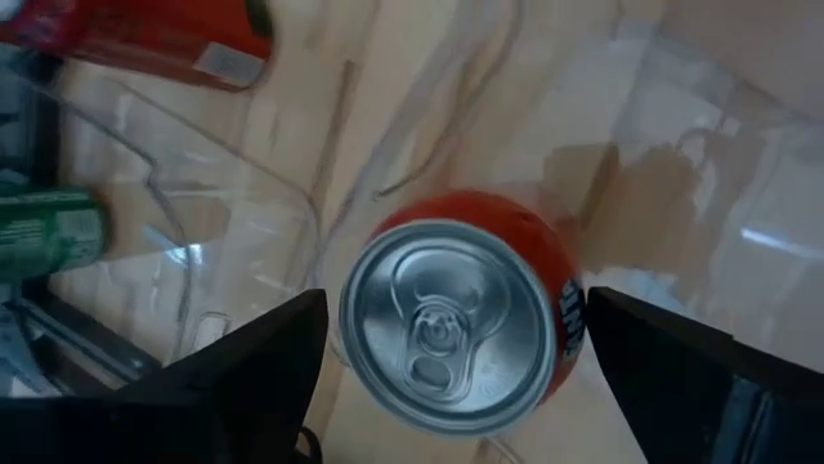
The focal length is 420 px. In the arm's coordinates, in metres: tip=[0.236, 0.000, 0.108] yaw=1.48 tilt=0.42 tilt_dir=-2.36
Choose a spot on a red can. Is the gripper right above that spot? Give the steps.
Red can: pixel (484, 210)
Spot straight below the gripper: (453, 308)
Error right in the image ~ 0.009 m
Error up in the image ~ 0.026 m
Image right, in the arm's axes = (cos(yaw), sin(yaw)) = (cos(1.48), sin(1.48)) = (0.091, 0.996)
Image up, in the arm's axes = (-sin(yaw), cos(yaw)) = (-0.996, 0.091)
Move = error right * image right + error up * image up = 0.009 * (0.091, 0.996) + 0.026 * (-0.996, 0.091) = (-0.025, 0.011) m
Target = tip + move = (0.236, 0.000) + (-0.025, 0.011) = (0.211, 0.011) m
Length of the move = sqrt((-0.025)**2 + 0.011**2) = 0.027 m
Lined up (within 0.02 m)? 0.027 >= 0.02, so no
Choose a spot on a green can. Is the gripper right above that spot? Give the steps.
Green can: pixel (53, 219)
Spot straight below the gripper: (453, 308)
Error right in the image ~ -0.304 m
Error up in the image ~ 0.018 m
Image right, in the arm's axes = (cos(yaw), sin(yaw)) = (cos(1.48), sin(1.48)) = (0.091, 0.996)
Image up, in the arm's axes = (-sin(yaw), cos(yaw)) = (-0.996, 0.091)
Move = error right * image right + error up * image up = -0.304 * (0.091, 0.996) + 0.018 * (-0.996, 0.091) = (-0.046, -0.301) m
Target = tip + move = (0.236, 0.000) + (-0.046, -0.301) = (0.190, -0.301) m
Length of the move = sqrt((-0.046)**2 + (-0.301)**2) = 0.304 m
Lined up (within 0.02 m)? 0.304 >= 0.02, so no
